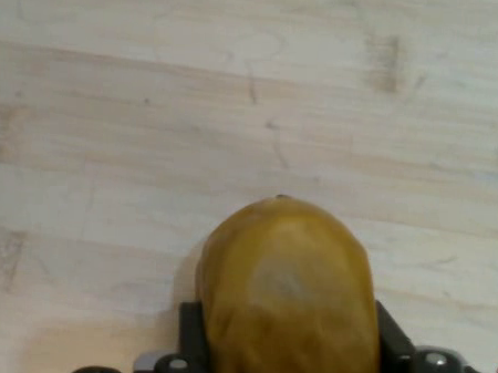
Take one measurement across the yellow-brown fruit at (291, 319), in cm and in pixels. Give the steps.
Actual size ≈ 3.9 cm
Edge pixels: (205, 326), (376, 314)
Size in the image = √((376 - 205)² + (326 - 314)²) = 171 px
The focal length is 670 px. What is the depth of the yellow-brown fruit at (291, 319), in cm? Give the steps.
Depth = focal length · actual size / size in the image = 670 · 3.9 / 171 = 15.3 cm
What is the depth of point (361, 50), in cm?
25.3
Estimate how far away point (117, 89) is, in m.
0.258
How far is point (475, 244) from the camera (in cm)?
23.8
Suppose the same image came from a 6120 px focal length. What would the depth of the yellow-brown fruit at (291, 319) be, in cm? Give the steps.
Depth = focal length · actual size / size in the image = 6120 · 3.9 / 171 = 139.6 cm
